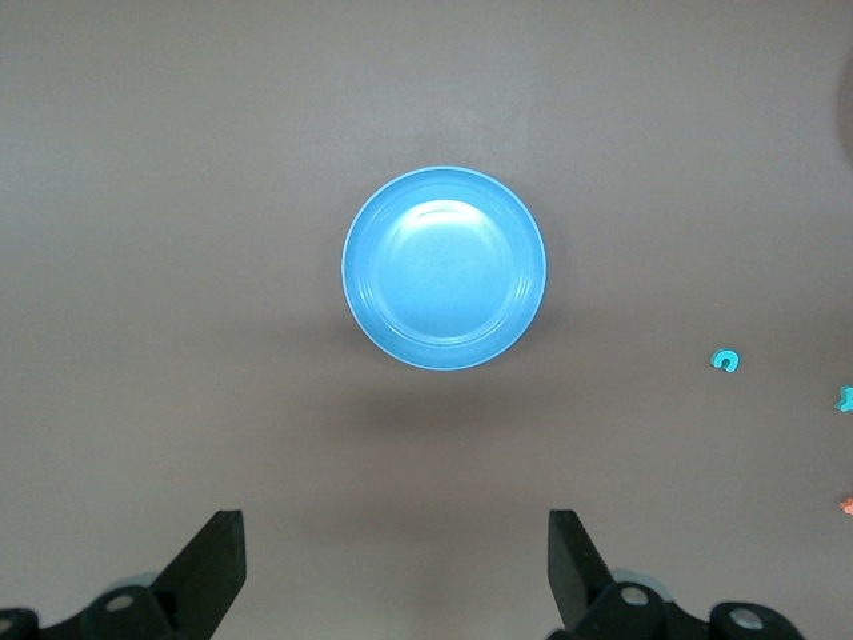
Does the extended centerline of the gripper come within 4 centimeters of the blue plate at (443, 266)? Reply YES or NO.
NO

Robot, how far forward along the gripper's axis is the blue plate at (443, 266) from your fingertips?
Still 36.4 centimeters.

